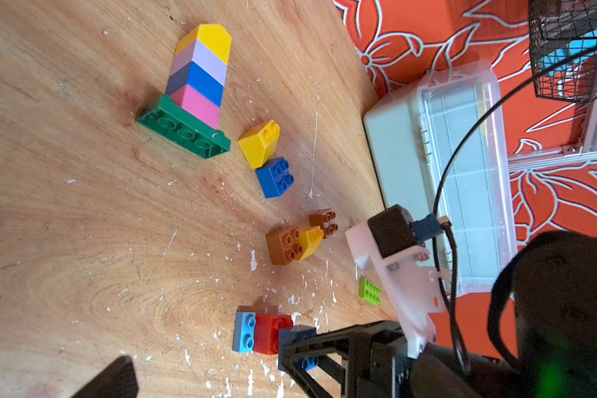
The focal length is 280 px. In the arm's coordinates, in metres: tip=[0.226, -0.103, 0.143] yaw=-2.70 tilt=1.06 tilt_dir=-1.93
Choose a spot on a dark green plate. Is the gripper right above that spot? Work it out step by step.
Dark green plate: at (183, 128)
Where the gripper would land: (108, 322)
Gap right in the picture: about 0.031 m
Gap up in the picture: about 0.126 m
Picture right, in the arm's axes = (cos(yaw), sin(yaw)) = (cos(-2.70), sin(-2.70)) = (-0.904, -0.427)
Picture up, in the arm's axes = (-sin(yaw), cos(yaw)) = (0.427, -0.904)
Move = gap right * picture right + gap up * picture up = 0.031 * (-0.904, -0.427) + 0.126 * (0.427, -0.904) = (0.026, -0.127) m
Target = tip + move = (0.226, -0.103) + (0.026, -0.127) = (0.252, -0.230) m
Distance to move = sqrt(0.026^2 + (-0.127)^2) = 0.130 m
Lined up (within 0.02 m)? 0.130 >= 0.02, so no
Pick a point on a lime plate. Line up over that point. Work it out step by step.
Lime plate: at (369, 290)
Where the gripper would land: (108, 322)
Gap right in the picture: about 0.413 m
Gap up in the picture: about -0.006 m (measured parallel to the ground, though from here the point appears above the landing spot)
Picture right, in the arm's axes = (cos(yaw), sin(yaw)) = (cos(-2.70), sin(-2.70)) = (-0.904, -0.427)
Picture up, in the arm's axes = (-sin(yaw), cos(yaw)) = (0.427, -0.904)
Move = gap right * picture right + gap up * picture up = 0.413 * (-0.904, -0.427) + (-0.006) * (0.427, -0.904) = (-0.376, -0.171) m
Target = tip + move = (0.226, -0.103) + (-0.376, -0.171) = (-0.150, -0.274) m
Distance to move = sqrt((-0.376)^2 + (-0.171)^2) = 0.413 m
Already lined up (within 0.02 m)? 0.413 >= 0.02, so no
